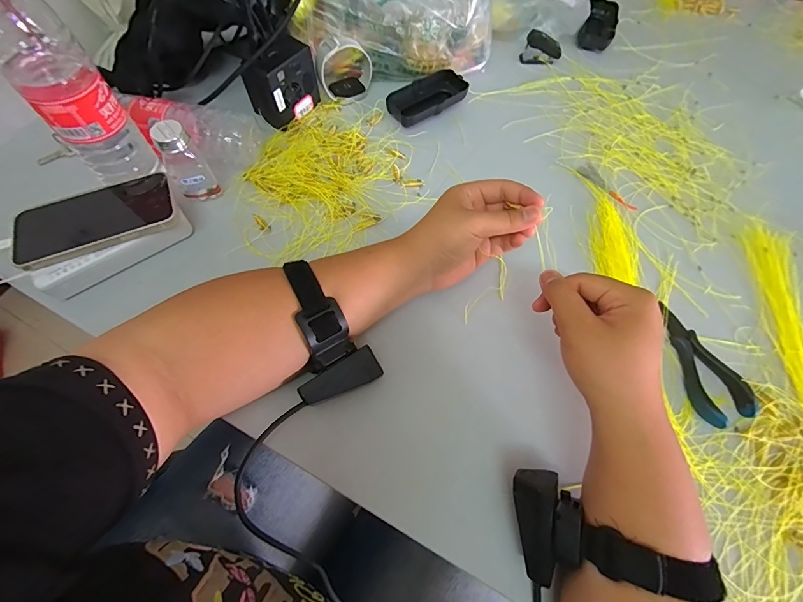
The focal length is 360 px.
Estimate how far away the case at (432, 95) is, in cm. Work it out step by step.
Edge pixels: (389, 113), (465, 80)
Real span ~ 11.0 cm
Span in the image = sqrt((465 - 389)**2 + (113 - 80)**2) = 83 px
Depth = focal length * real span / span in the image = 360 * 11.0 / 83 = 47.7 cm
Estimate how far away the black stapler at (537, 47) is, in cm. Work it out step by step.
Edge pixels: (519, 55), (561, 55)
Real span ~ 6.2 cm
Span in the image = 561 - 519 = 42 px
Depth = focal length * real span / span in the image = 360 * 6.2 / 42 = 53.1 cm
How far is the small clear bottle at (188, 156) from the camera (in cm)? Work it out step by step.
Edge pixels: (156, 121), (208, 199)
Real span ~ 9.8 cm
Span in the image = sqrt((208 - 156)**2 + (199 - 121)**2) = 94 px
Depth = focal length * real span / span in the image = 360 * 9.8 / 94 = 37.5 cm
